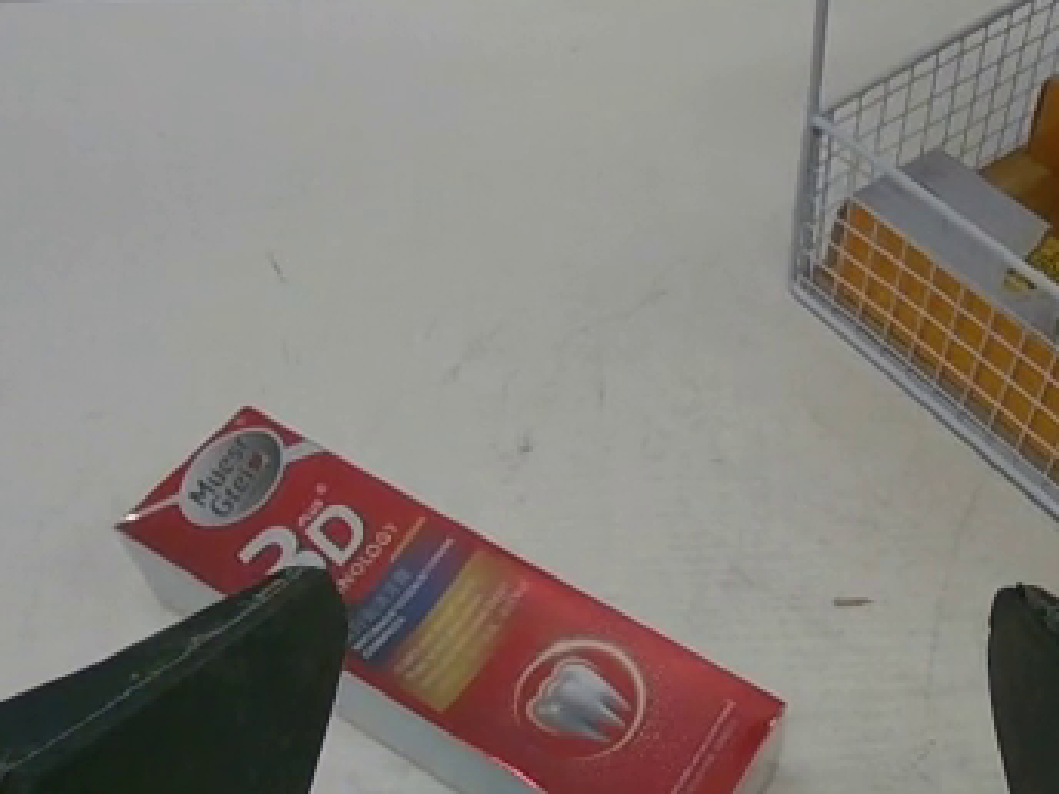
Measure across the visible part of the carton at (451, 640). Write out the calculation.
True size ≈ 6.2 cm
Edge pixels: (390, 743), (505, 551)
Apparent size = √((505 − 390)² + (743 − 551)²) = 224 px
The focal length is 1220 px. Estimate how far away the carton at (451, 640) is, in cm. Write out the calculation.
Distance from the camera = focal length × true size ÷ apparent size = 1220 × 6.2 ÷ 224 = 33.8 cm
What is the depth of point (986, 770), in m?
0.351
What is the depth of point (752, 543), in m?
0.397
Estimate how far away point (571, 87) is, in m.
0.538
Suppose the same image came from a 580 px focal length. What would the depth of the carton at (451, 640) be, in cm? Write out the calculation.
Distance from the camera = focal length × true size ÷ apparent size = 580 × 6.2 ÷ 224 = 16.1 cm
